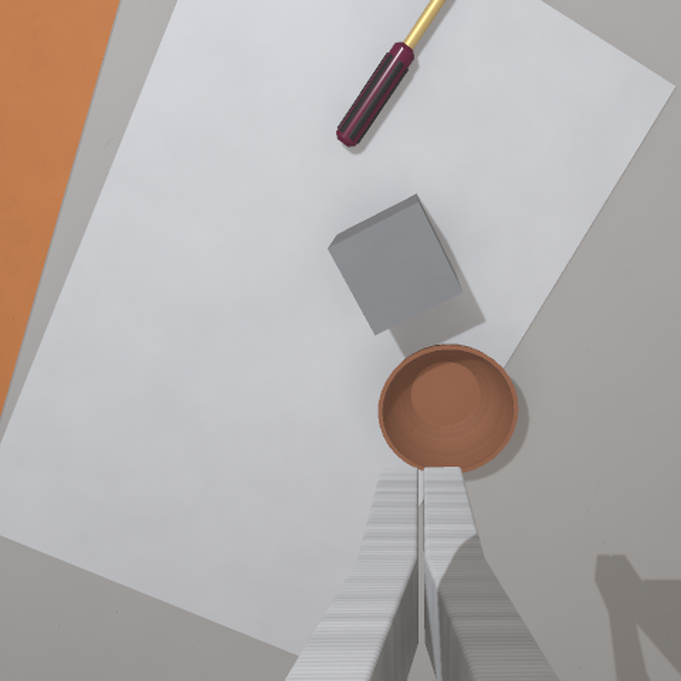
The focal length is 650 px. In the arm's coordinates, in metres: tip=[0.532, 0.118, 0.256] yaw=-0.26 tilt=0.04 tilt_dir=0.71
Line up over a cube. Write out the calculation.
Cube: pixel (395, 264)
Going straight down, the gripper lands at: (408, 255)
Offset right in the image ≈ -0.008 m
Offset up in the image ≈ -0.005 m
Image right, in the arm's axes = (cos(yaw), sin(yaw)) = (cos(-0.26), sin(-0.26)) = (0.966, -0.257)
Image up, in the arm's axes = (-sin(yaw), cos(yaw)) = (0.257, 0.966)
Move = offset right · image right + offset up · image up = -0.008 · (0.966, -0.257) + (-0.005) · (0.257, 0.966) = (-0.009, -0.003) m
Target = tip + move = (0.532, 0.118) + (-0.009, -0.003) = (0.523, 0.115) m
Length of the move = √((-0.009)² + (-0.003)²) = 0.009 m
Lined up before moving (within 0.02 m)? 0.009 < 0.02, so yes
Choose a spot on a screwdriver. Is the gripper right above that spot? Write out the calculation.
Screwdriver: pixel (383, 81)
Going straight down, the gripper lands at: (408, 255)
Offset right in the image ≈ -0.014 m
Offset up in the image ≈ 0.098 m
Image right, in the arm's axes = (cos(yaw), sin(yaw)) = (cos(-0.26), sin(-0.26)) = (0.966, -0.257)
Image up, in the arm's axes = (-sin(yaw), cos(yaw)) = (0.257, 0.966)
Move = offset right · image right + offset up · image up = -0.014 · (0.966, -0.257) + 0.098 · (0.257, 0.966) = (0.012, 0.098) m
Target = tip + move = (0.532, 0.118) + (0.012, 0.098) = (0.544, 0.216) m
Length of the move = √(0.012² + 0.098²) = 0.099 m
Lined up (within 0.02 m)? 0.099 ≥ 0.02, so no
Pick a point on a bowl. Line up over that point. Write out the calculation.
Bowl: pixel (447, 407)
Going straight down, the gripper lands at: (408, 255)
Offset right in the image ≈ 0.028 m
Offset up in the image ≈ -0.121 m
Image right, in the arm's axes = (cos(yaw), sin(yaw)) = (cos(-0.26), sin(-0.26)) = (0.966, -0.257)
Image up, in the arm's axes = (-sin(yaw), cos(yaw)) = (0.257, 0.966)
Move = offset right · image right + offset up · image up = 0.028 · (0.966, -0.257) + (-0.121) · (0.257, 0.966) = (-0.004, -0.124) m
Target = tip + move = (0.532, 0.118) + (-0.004, -0.124) = (0.528, -0.006) m
Length of the move = √((-0.004)² + (-0.124)²) = 0.124 m
Lined up before moving (within 0.02 m)? 0.124 ≥ 0.02, so no
